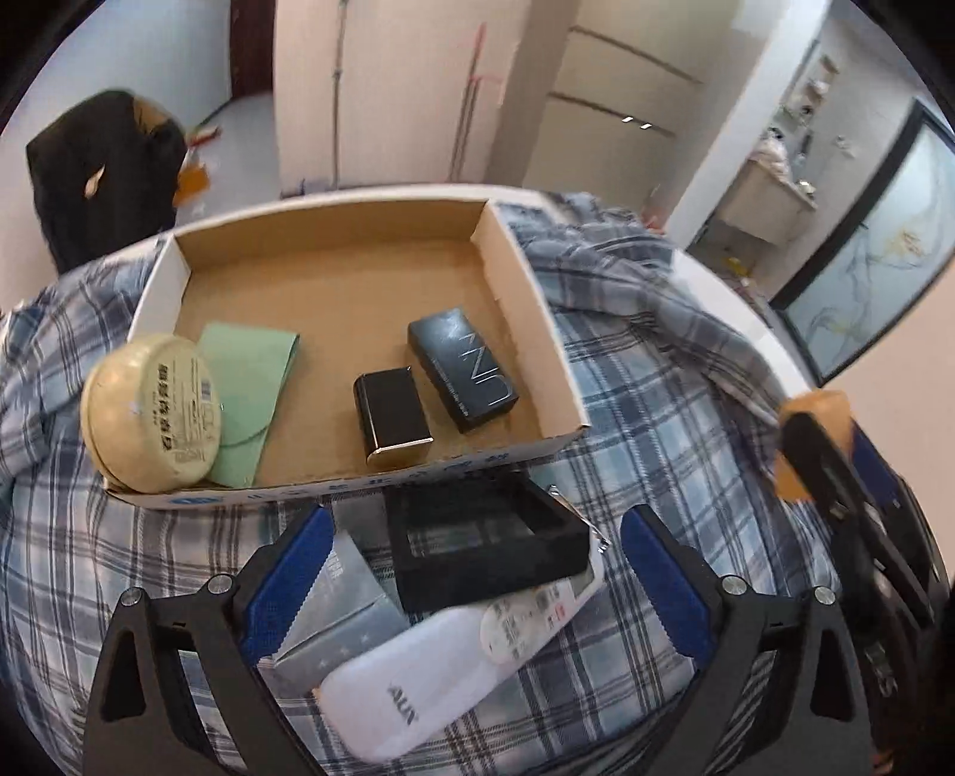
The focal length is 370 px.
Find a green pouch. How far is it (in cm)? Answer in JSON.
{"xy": [248, 382], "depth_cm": 17.4}
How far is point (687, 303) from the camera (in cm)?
23.2
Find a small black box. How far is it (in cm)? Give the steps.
Location: (391, 418)
Edges: (359, 421), (421, 403)
Span in the image = √((421 - 359)² + (421 - 403)²) = 65 px
Actual span ≈ 3.0 cm
Depth = focal length × actual span / span in the image = 370 × 3.0 / 65 = 17.1 cm
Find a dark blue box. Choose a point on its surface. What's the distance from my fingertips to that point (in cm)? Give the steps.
Where the fingertips would meet: pixel (476, 498), depth ≈ 13.1 cm
Dark blue box: pixel (463, 368), depth ≈ 19.6 cm
Ahead = object depth - fingertip depth = 19.6 - 13.1 = 6.5 cm
Right of the fingertips ≈ -0.7 cm
Down from the fingertips ≈ -5.4 cm
Straight-line distance = √(ahead² + right² + down²) = √(6.5² + (-0.7)² + (-5.4)²) = 8.5 cm
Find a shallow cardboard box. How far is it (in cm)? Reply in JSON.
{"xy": [526, 299], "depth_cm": 21.1}
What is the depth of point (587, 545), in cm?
12.0
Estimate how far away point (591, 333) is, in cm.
26.0
